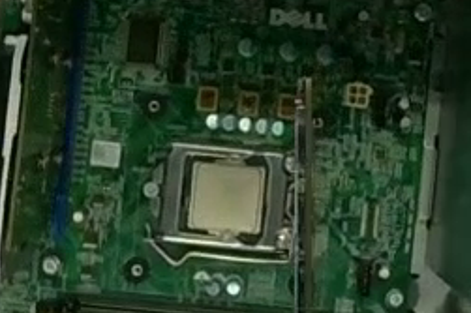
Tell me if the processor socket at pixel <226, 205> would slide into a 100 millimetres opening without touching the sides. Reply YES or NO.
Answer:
YES
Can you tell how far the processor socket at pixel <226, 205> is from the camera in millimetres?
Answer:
around 335 millimetres
